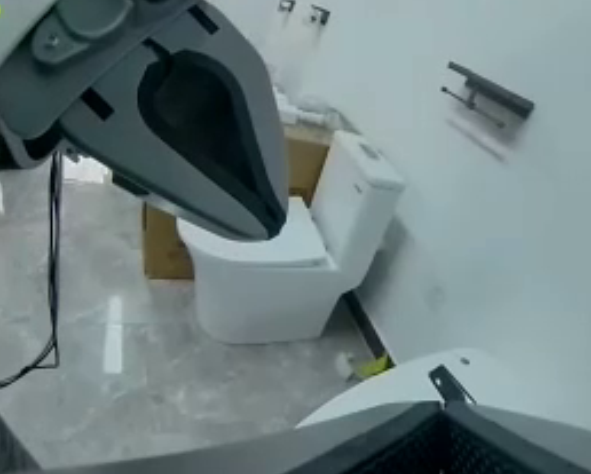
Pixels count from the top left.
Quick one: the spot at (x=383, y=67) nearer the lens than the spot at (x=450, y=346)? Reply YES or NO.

NO

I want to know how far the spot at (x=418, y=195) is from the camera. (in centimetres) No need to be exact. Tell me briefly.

About 115 centimeters.

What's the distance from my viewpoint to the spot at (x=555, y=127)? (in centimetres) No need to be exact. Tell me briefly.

Around 65 centimeters.

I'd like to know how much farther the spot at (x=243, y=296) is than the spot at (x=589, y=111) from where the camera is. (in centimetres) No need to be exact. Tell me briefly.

59 centimeters, approximately.

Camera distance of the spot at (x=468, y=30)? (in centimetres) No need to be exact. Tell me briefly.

Its depth is about 95 centimeters.

